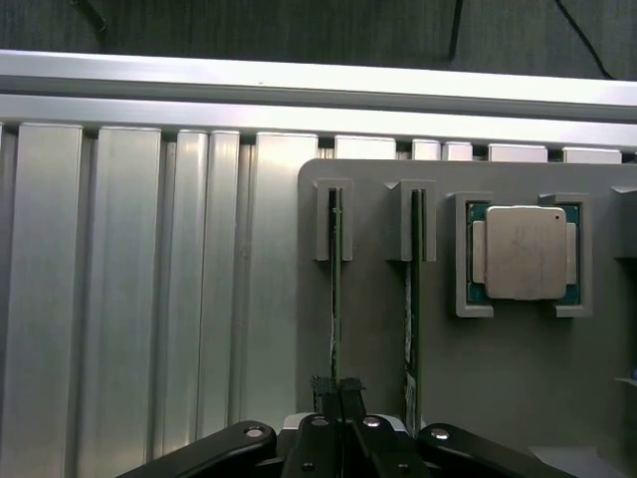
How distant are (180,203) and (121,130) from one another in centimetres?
4.7

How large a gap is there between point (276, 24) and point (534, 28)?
2.359 ft

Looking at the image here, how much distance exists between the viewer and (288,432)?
0.110 metres

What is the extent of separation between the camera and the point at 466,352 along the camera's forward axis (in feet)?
0.618

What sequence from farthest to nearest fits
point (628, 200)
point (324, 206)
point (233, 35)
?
point (233, 35) → point (628, 200) → point (324, 206)

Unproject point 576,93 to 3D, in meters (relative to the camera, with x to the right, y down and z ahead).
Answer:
(0.137, -0.080, 0.205)

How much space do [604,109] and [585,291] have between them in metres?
0.101

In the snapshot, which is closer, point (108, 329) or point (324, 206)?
point (324, 206)

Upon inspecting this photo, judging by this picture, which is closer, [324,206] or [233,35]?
[324,206]

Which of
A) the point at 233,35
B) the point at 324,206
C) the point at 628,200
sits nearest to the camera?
the point at 324,206

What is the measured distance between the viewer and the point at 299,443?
0.097 meters

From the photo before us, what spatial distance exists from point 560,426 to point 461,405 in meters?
0.052

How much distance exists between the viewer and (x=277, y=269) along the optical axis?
0.636 feet

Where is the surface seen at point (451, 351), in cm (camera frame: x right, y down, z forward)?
(6.4, 5.2, 18.8)

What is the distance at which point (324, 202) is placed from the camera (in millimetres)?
169

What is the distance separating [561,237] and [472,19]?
1.132 m

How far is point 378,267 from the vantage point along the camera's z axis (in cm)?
18.9

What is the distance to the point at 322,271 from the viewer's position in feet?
0.620

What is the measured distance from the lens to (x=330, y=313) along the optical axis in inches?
7.40

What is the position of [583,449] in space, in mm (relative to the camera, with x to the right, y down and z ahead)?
(131, 101, 190)

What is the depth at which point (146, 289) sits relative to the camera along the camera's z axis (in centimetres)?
19.4

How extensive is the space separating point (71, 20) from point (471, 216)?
1254mm
